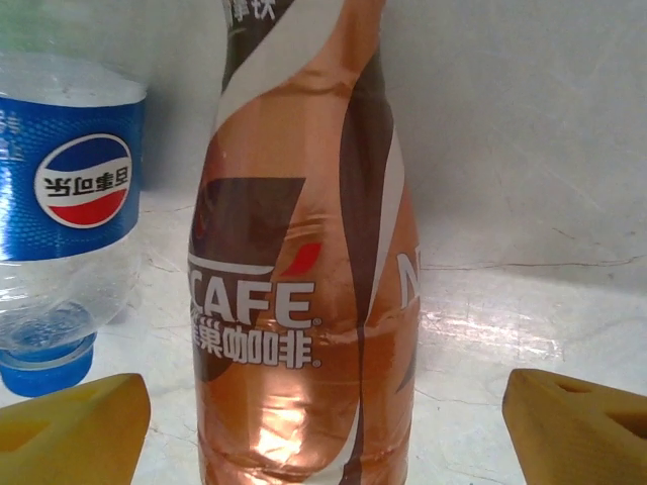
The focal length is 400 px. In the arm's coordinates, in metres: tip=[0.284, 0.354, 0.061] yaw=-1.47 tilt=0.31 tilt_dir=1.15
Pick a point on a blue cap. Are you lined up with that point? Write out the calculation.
Blue cap: at (32, 374)
Where the gripper would land: (325, 393)
Offset right in the picture ≈ -0.110 m
Offset up in the picture ≈ -0.023 m, after correcting for the viewing angle (in raw pixels, the point is above the landing spot)
Picture right, in the arm's axes = (cos(yaw), sin(yaw)) = (cos(-1.47), sin(-1.47)) = (0.101, -0.995)
Picture up, in the arm's axes = (-sin(yaw), cos(yaw)) = (0.995, 0.101)
Move = offset right × picture right + offset up × picture up = -0.110 × (0.101, -0.995) + (-0.023) × (0.995, 0.101) = (-0.034, 0.107) m
Goal = tip + move = (0.284, 0.354) + (-0.034, 0.107) = (0.250, 0.461) m
Distance to move = √((-0.034)² + 0.107²) = 0.112 m
Lined up (within 0.02 m)? 0.112 ≥ 0.02, so no
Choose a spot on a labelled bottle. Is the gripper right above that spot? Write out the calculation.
Labelled bottle: at (304, 257)
Where the gripper would land: (325, 393)
Offset right in the picture ≈ -0.002 m
Offset up in the picture ≈ 0.036 m
Picture right, in the arm's axes = (cos(yaw), sin(yaw)) = (cos(-1.47), sin(-1.47)) = (0.101, -0.995)
Picture up, in the arm's axes = (-sin(yaw), cos(yaw)) = (0.995, 0.101)
Move = offset right × picture right + offset up × picture up = -0.002 × (0.101, -0.995) + 0.036 × (0.995, 0.101) = (0.036, 0.006) m
Goal = tip + move = (0.284, 0.354) + (0.036, 0.006) = (0.320, 0.360) m
Distance to move = √(0.036² + 0.006²) = 0.036 m
Lined up (within 0.02 m)? 0.036 ≥ 0.02, so no
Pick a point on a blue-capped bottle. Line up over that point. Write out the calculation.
Blue-capped bottle: at (75, 56)
Where the gripper would land: (325, 393)
Offset right in the picture ≈ -0.099 m
Offset up in the picture ≈ 0.083 m
Picture right, in the arm's axes = (cos(yaw), sin(yaw)) = (cos(-1.47), sin(-1.47)) = (0.101, -0.995)
Picture up, in the arm's axes = (-sin(yaw), cos(yaw)) = (0.995, 0.101)
Move = offset right × picture right + offset up × picture up = -0.099 × (0.101, -0.995) + 0.083 × (0.995, 0.101) = (0.073, 0.107) m
Goal = tip + move = (0.284, 0.354) + (0.073, 0.107) = (0.357, 0.461) m
Distance to move = √(0.073² + 0.107²) = 0.130 m
Lined up already (within 0.02 m)? 0.130 ≥ 0.02, so no
